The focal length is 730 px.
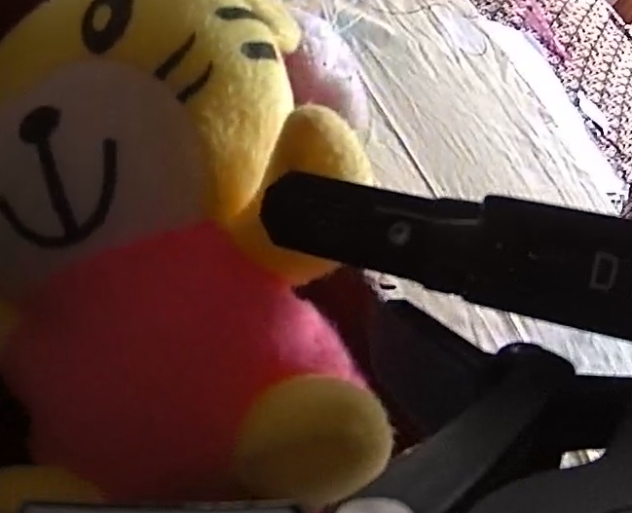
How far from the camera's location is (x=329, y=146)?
0.174 meters

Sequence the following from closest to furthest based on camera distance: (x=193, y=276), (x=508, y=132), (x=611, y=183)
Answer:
1. (x=193, y=276)
2. (x=508, y=132)
3. (x=611, y=183)

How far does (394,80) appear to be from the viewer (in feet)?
1.719

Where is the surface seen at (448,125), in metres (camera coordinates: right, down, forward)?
(0.100, -0.094, 0.528)

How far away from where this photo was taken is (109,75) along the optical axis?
0.176 m

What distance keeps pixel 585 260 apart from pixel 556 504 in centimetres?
5.0

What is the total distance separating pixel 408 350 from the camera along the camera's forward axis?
0.130m

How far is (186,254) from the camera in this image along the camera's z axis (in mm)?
172

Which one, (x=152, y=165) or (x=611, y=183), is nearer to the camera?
(x=152, y=165)

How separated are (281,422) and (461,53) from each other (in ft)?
1.691

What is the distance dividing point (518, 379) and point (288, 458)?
2.58 inches

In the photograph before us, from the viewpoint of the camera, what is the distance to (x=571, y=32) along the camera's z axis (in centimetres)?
115.0

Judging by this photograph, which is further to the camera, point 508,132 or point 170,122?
point 508,132

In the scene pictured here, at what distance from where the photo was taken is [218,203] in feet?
0.580

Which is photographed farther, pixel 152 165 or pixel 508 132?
pixel 508 132

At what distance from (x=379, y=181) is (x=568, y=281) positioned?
34.0cm

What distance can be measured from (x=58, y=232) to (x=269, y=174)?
0.055 m

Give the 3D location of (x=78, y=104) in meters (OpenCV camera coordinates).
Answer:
(-0.060, -0.038, 0.175)

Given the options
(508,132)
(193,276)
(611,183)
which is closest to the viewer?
(193,276)

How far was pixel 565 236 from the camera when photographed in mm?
111

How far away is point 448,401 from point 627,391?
0.100 ft

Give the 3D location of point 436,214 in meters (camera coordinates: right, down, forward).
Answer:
(0.023, -0.008, 0.138)

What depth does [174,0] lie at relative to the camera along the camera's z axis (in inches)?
7.22
